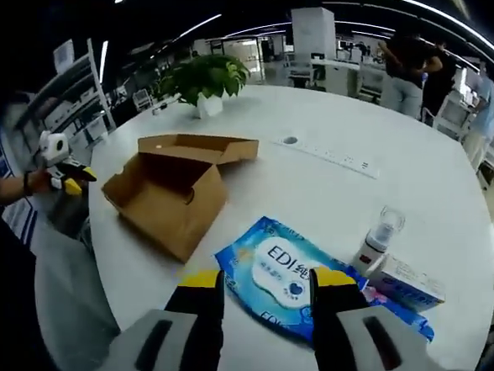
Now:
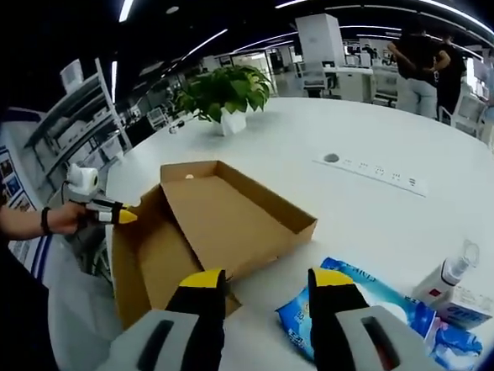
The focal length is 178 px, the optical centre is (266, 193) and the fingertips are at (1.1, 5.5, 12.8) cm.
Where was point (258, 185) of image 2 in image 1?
[214, 152]
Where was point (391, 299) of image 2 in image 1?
[317, 258]
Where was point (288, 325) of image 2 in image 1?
[224, 269]
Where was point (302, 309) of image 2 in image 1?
[237, 255]
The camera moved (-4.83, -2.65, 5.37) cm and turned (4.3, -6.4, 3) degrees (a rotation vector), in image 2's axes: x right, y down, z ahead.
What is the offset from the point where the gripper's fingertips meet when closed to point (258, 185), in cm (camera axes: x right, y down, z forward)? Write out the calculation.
In image 1: (214, 152)
Lens distortion: too large to triangulate
Depth ~ 31.8 cm
Right of the camera = (x - centre x) * depth / focal length = (258 - 266) * 31.8 / 178 = -1.4 cm
Down from the camera = (y - centre y) * depth / focal length = (185 - 193) * 31.8 / 178 = -1.4 cm
From the fingertips = (right, down, depth) - fingertips = (-1.4, -1.4, 31.8) - (1.1, 5.5, 12.8) = (-2.5, -6.9, 19.0) cm
Between the fingers? no
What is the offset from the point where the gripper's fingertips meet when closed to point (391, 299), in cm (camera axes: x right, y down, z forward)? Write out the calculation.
In image 1: (317, 258)
Lens distortion: too large to triangulate
Depth ~ 13.3 cm
Right of the camera ~ 13.8 cm
Down from the camera ~ 11.8 cm
From the fingertips = (right, down, depth) - fingertips = (13.8, 11.8, 13.3) - (1.1, 5.5, 12.8) = (12.7, 6.3, 0.5) cm
Between the fingers? no
